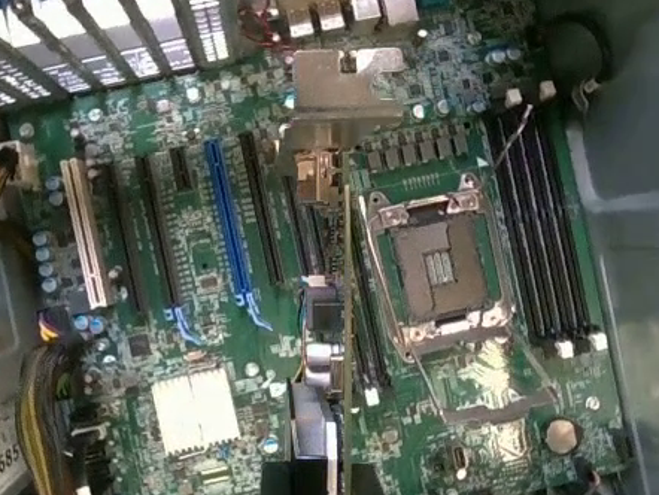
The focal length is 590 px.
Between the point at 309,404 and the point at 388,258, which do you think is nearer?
the point at 309,404

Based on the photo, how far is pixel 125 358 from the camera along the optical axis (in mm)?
332

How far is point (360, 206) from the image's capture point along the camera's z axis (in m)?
0.347

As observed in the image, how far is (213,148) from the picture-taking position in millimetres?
333

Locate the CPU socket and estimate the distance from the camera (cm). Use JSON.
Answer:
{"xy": [445, 270], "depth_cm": 35.3}

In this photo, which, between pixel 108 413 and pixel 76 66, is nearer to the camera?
pixel 76 66

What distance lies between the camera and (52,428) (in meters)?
0.253

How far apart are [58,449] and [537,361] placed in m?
0.246

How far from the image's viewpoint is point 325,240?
34.3cm

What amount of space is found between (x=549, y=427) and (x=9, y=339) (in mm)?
306

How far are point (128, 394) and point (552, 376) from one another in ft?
0.817

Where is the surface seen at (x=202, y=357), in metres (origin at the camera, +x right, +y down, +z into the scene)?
(-0.074, 0.064, 0.335)

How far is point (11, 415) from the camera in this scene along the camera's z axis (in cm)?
27.9

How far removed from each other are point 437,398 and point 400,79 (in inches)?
7.42

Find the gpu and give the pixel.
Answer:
(327, 337)

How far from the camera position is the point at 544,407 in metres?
0.357

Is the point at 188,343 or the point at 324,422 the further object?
the point at 188,343

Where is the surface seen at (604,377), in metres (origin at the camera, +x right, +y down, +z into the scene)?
(0.162, 0.077, 0.362)

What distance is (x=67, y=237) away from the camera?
0.329 meters
